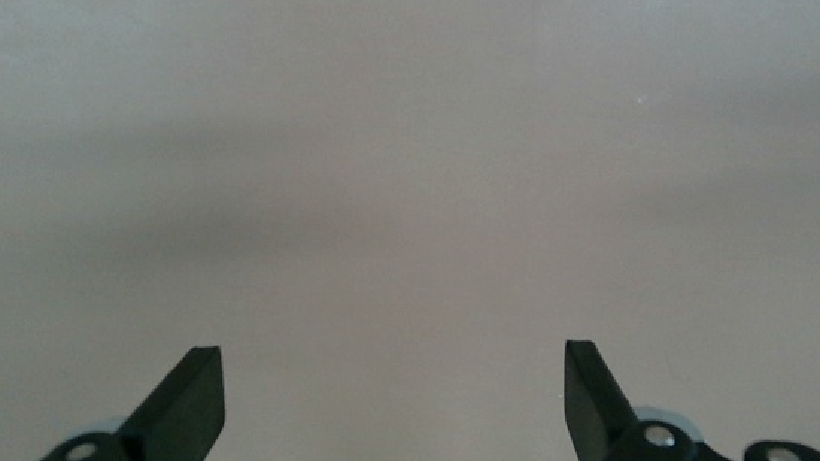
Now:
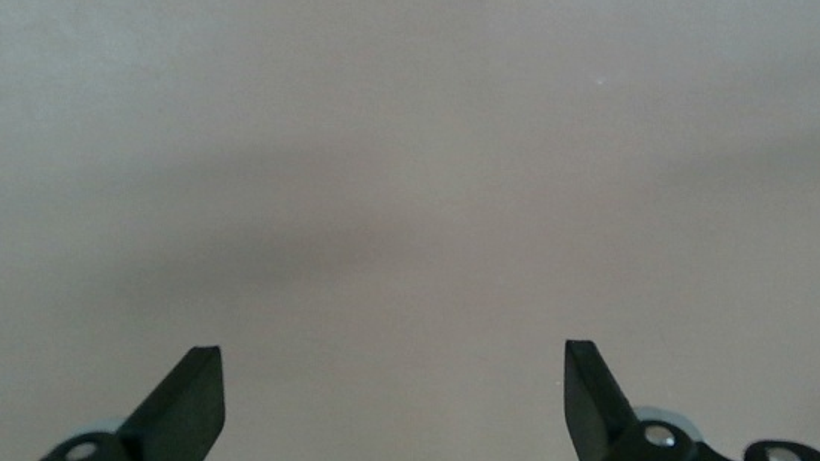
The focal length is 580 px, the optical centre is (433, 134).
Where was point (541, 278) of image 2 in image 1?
[557, 290]
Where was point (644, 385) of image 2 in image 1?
[643, 405]
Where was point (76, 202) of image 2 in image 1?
[84, 165]
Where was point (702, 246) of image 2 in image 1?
[717, 273]
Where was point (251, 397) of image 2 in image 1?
[245, 385]
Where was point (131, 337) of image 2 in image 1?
[126, 313]
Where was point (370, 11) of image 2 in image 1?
[419, 1]
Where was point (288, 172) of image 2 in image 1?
[314, 157]
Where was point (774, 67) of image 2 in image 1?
[808, 105]
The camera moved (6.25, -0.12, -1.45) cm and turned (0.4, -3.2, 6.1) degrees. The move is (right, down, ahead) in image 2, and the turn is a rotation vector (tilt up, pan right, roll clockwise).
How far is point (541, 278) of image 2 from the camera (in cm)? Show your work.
In image 1: (557, 290)
Lens distortion: small
With the camera's turn undone = (557, 290) rotated by (-0.4, 3.2, -6.1) degrees = (608, 281)
Disparity in x = 608 − 541 = 67 px
Pixels from centre = 608 − 433 = 175 px
Depth = (focal length × move right − pixels from centre × move ahead) / disparity = (580 × 6.25 − 175 × (-1.45)) / 67 = (3625 − (-253.75)) / 67 = 3878.75 / 67 = 57.9 cm
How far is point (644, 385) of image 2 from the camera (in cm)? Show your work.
In image 1: (643, 405)
Lens distortion: small
With the camera's turn undone = (643, 405) rotated by (-0.4, 3.2, -6.1) degrees = (710, 390)
Disparity in x = 710 − 644 = 66 px
Pixels from centre = 710 − 433 = 277 px
Depth = (focal length × move right − pixels from centre × move ahead) / disparity = (580 × 6.25 − 277 × (-1.45)) / 66 = (3625 − (-401.65)) / 66 = 4026.65 / 66 = 61.0 cm
